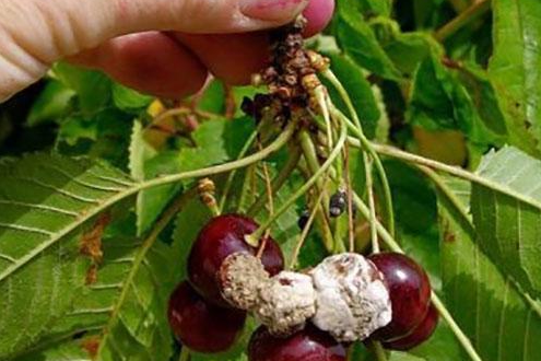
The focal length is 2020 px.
I want to know how far the green stem near [224, 165] is from the cherry cluster near [304, 346]. (in centimeters) Return JSON. -> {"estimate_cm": 5.6}
please estimate depth for the cherry cluster
(in centimeters) Return JSON. -> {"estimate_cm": 44.6}
the depth at the white mold on fruit near [350, 298] in centimeters? Return JSON. -> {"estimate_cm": 44.2}
